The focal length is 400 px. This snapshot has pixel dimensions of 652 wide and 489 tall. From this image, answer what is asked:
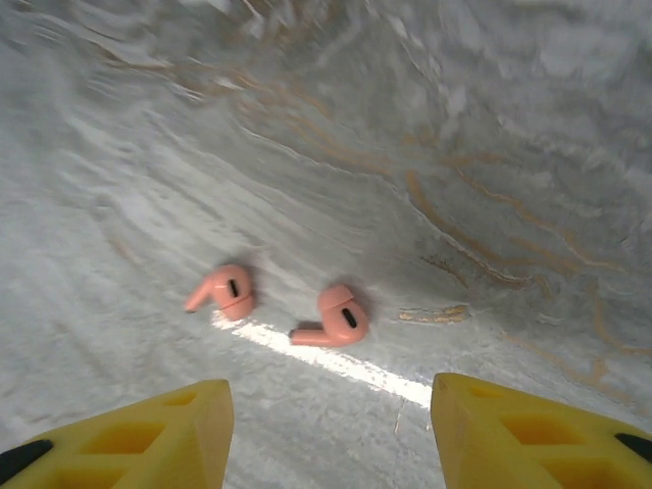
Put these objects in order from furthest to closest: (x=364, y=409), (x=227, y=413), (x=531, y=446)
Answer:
(x=364, y=409)
(x=227, y=413)
(x=531, y=446)

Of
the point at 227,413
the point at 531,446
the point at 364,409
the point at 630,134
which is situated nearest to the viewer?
the point at 531,446

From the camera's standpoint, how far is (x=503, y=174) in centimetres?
12.7

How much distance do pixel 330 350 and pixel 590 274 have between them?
91 millimetres

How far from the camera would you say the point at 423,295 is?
13.9cm

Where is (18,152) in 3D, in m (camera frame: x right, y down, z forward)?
(-0.146, -0.044, 0.188)

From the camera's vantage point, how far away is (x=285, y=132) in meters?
0.147

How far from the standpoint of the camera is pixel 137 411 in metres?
0.074

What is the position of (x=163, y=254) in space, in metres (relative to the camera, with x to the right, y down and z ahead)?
(-0.069, 0.004, 0.170)

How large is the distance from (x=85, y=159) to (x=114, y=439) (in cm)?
14.7

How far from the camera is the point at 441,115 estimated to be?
0.130m

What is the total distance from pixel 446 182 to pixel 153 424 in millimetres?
108

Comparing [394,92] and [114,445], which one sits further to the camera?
[394,92]

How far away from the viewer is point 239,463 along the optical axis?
0.171 m

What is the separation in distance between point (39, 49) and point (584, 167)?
0.734 ft

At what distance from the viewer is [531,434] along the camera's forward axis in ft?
0.237

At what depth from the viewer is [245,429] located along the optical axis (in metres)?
0.168

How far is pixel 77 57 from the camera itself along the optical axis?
171 millimetres

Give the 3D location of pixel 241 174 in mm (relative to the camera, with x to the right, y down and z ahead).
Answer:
(-33, -27, 154)

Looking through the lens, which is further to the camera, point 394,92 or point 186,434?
point 394,92

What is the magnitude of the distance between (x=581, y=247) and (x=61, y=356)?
229 millimetres

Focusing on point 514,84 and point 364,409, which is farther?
point 364,409

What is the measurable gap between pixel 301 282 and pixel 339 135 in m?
0.056
